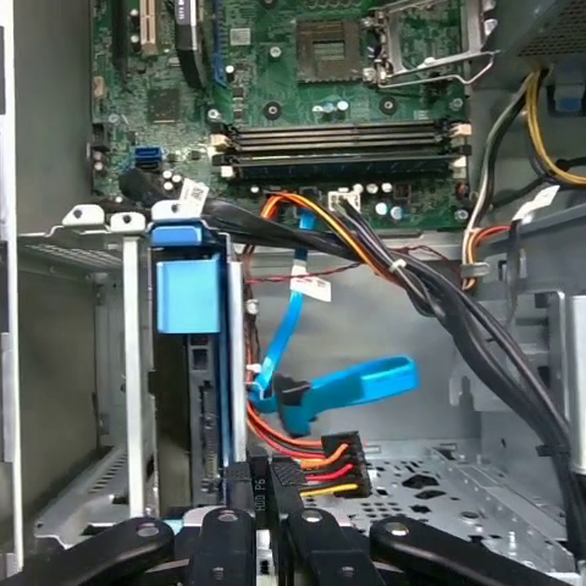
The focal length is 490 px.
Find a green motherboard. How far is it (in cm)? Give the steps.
Pixel: (286, 61)
Edge pixels: (93, 115), (465, 115)
Size in the image = 465 - 93 = 372 px
True size ≈ 24.3 cm
Distance from the camera = focal length · true size / size in the image = 490 · 24.3 / 372 = 32.0 cm
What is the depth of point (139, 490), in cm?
17.6
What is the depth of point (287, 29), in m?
0.32
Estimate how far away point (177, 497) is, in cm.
17.6
